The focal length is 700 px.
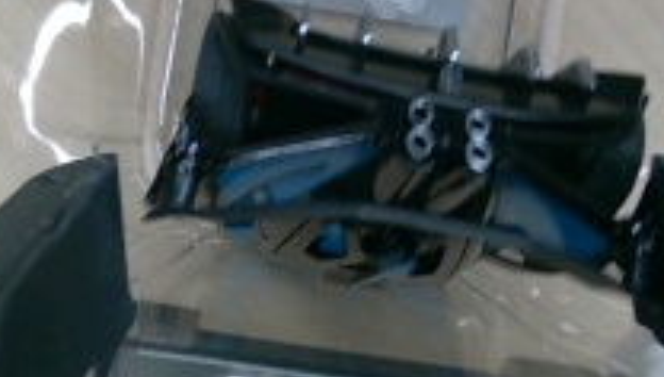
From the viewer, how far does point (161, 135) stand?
0.23 metres

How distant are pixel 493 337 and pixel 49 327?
0.19m

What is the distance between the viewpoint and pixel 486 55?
0.774 feet

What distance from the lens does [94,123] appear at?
22.8 cm

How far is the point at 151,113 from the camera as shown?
0.23 meters

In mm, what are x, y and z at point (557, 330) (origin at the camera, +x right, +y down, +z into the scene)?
(76, 48, 238)

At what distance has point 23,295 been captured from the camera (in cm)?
6.7

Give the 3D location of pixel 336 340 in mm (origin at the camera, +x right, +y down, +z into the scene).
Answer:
(1, 50, 233)

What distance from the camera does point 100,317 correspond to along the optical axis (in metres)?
0.09

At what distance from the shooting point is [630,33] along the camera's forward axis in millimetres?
240

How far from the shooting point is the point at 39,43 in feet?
0.74

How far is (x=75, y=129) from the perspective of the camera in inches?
8.96

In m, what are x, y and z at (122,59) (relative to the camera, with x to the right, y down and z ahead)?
(-0.070, -0.043, 0.229)
